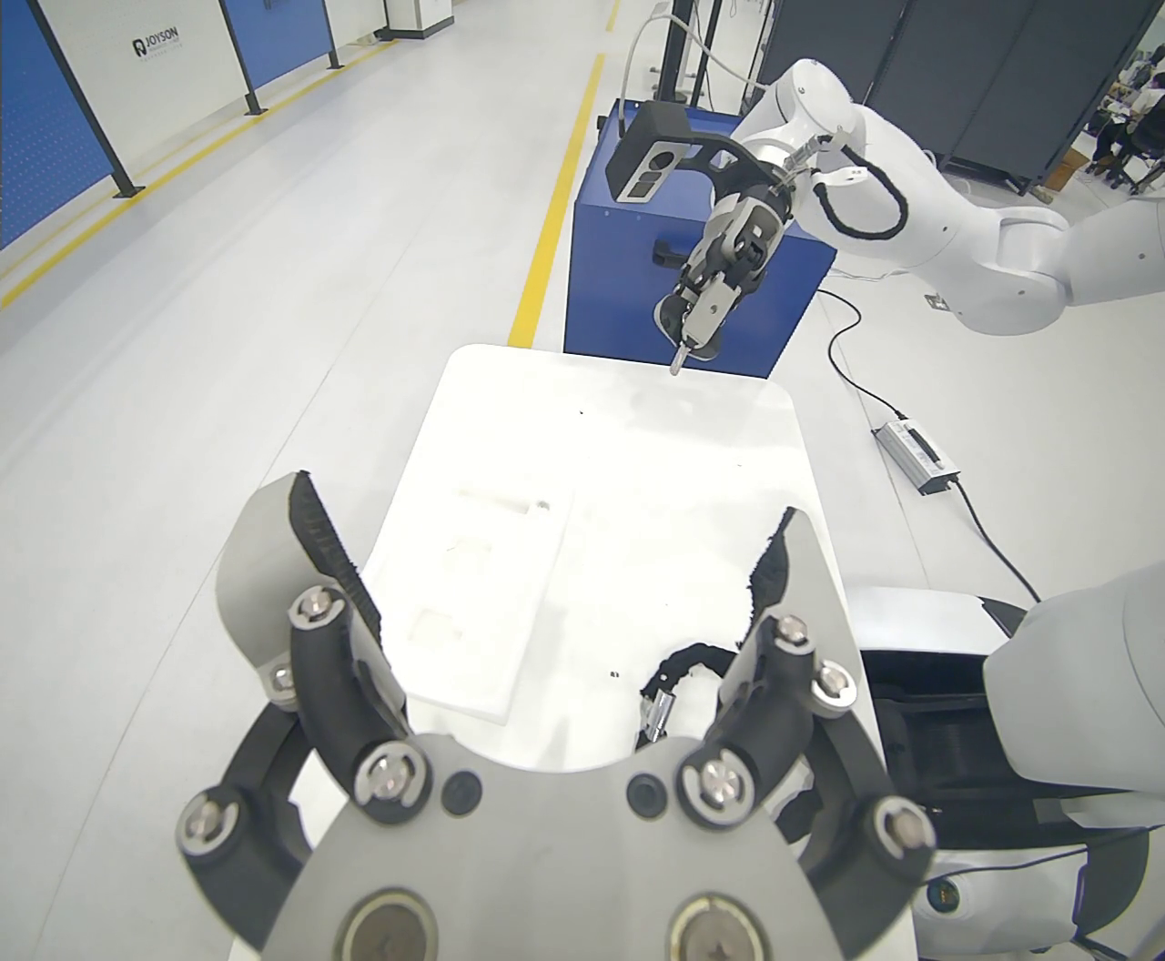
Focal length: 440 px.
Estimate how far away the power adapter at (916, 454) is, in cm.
144.1
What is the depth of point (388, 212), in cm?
227.4
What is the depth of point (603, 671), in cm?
47.2
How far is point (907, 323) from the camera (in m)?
1.982
